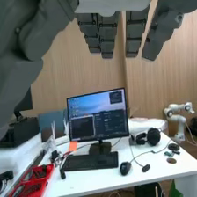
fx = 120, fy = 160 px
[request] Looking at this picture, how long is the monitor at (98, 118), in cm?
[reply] 54.1
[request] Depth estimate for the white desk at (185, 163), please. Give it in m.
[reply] 0.780
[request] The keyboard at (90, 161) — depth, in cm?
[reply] 94.2
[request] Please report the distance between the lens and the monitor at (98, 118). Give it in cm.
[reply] 108.1
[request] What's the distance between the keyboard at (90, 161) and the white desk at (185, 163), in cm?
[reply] 65.5
